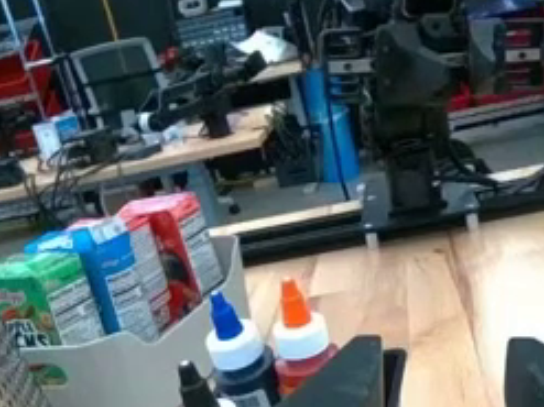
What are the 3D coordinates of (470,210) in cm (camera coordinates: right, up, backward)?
(20.8, -0.7, -72.3)

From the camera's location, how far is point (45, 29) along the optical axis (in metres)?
4.955

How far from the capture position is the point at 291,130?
2584 mm

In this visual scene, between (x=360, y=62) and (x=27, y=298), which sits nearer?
(x=27, y=298)

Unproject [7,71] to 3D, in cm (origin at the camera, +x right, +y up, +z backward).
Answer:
(-166.7, 84.0, -496.6)

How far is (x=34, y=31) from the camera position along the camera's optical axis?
4972mm

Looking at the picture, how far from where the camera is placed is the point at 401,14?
57.3 cm

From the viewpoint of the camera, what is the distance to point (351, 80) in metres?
0.572

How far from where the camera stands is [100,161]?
2299 mm

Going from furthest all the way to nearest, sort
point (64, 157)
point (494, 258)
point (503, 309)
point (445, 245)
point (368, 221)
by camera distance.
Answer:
point (64, 157) → point (368, 221) → point (445, 245) → point (494, 258) → point (503, 309)

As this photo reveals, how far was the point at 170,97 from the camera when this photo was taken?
229.1cm

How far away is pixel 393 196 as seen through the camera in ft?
2.482

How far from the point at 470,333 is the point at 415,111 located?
269 mm

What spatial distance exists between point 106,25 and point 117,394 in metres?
4.758

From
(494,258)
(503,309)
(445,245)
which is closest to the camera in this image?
(503,309)

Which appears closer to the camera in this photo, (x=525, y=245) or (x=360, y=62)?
(x=360, y=62)

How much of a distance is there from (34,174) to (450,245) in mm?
1844

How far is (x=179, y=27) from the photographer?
486.1 cm

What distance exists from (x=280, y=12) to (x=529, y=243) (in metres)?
4.444

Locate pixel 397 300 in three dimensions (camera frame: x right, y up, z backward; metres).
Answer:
(0.110, -0.084, -0.604)

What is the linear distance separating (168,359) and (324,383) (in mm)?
442

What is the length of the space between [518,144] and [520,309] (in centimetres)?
404.3

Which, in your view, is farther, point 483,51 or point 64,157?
point 64,157
